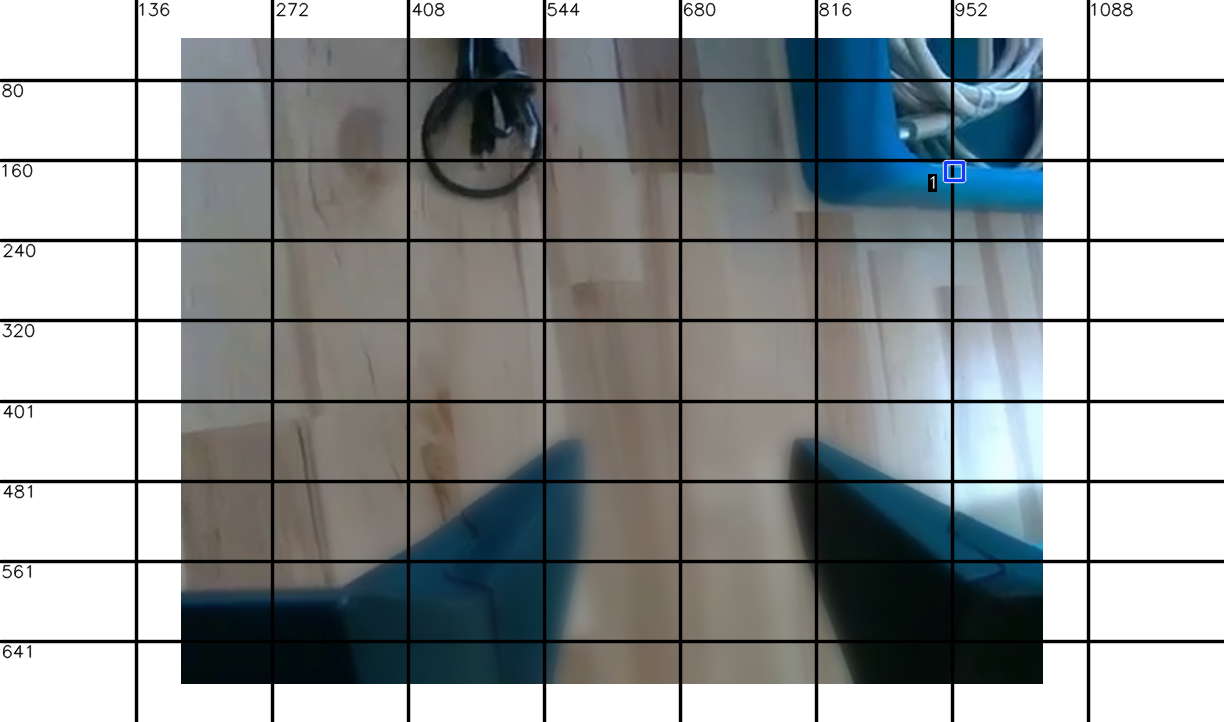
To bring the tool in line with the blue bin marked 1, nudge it right.
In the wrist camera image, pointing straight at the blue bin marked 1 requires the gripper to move up.
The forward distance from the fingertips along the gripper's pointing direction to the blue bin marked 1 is 0.169 m.
